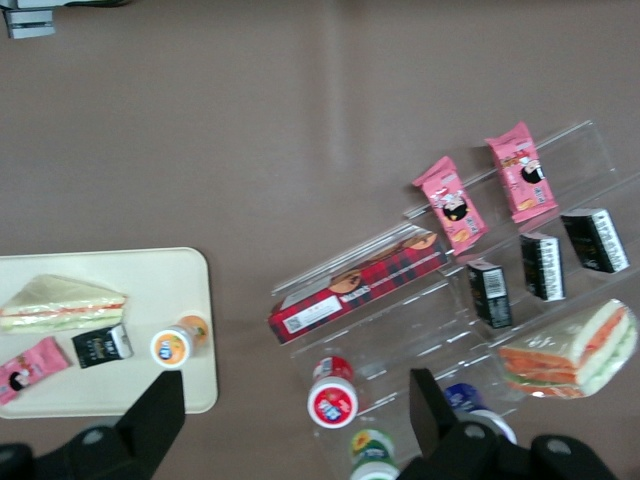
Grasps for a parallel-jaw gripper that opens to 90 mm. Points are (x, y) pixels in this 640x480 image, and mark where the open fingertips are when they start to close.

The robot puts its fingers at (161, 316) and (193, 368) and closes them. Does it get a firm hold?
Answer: Yes

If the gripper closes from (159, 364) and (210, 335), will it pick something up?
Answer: Yes

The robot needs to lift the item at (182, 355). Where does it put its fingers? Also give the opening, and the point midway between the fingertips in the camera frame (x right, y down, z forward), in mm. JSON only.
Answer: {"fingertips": [[163, 321], [195, 361]], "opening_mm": 75, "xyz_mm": [-210, 146, 555]}

